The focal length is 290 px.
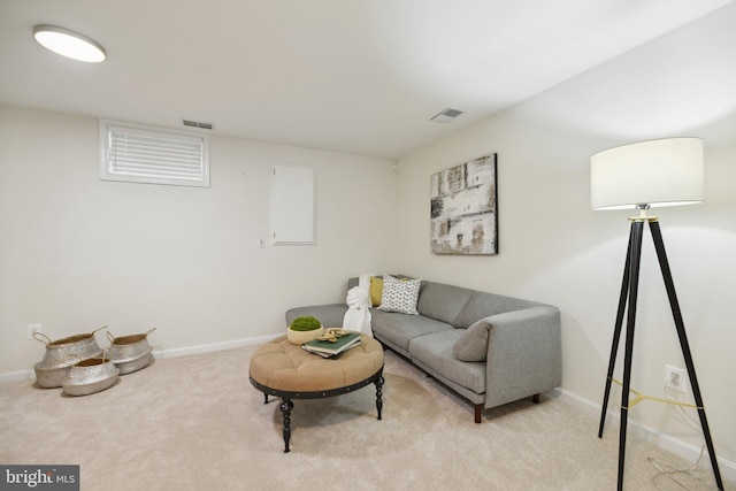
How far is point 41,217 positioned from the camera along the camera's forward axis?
2557mm

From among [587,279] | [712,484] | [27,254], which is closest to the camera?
[712,484]

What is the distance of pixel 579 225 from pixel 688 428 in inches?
49.8

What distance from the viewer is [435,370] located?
218 centimetres

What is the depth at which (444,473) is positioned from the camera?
1467 millimetres

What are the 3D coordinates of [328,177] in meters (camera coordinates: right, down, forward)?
(-0.52, -0.89, 3.76)

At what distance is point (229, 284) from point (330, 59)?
2.52 metres

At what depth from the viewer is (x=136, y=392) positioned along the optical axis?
228cm

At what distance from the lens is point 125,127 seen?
2.80m

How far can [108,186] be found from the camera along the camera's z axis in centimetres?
277

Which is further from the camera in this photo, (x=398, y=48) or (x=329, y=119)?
(x=329, y=119)

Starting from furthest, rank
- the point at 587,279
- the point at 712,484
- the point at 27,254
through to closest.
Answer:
the point at 27,254 > the point at 587,279 > the point at 712,484

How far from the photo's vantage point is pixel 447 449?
164 cm

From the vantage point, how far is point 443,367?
2.06 m

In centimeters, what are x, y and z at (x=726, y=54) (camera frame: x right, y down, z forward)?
(180, -96, 145)

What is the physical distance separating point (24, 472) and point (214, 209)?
90.9 inches

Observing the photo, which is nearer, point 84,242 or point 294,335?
point 294,335

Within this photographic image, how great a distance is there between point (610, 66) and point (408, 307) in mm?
2523

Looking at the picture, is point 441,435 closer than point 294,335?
Yes

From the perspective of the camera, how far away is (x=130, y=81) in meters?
2.10

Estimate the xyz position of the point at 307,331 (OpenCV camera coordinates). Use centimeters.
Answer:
(-44, 62, 207)

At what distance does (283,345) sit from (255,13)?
2020 millimetres

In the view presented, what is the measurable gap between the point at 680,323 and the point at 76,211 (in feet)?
14.6
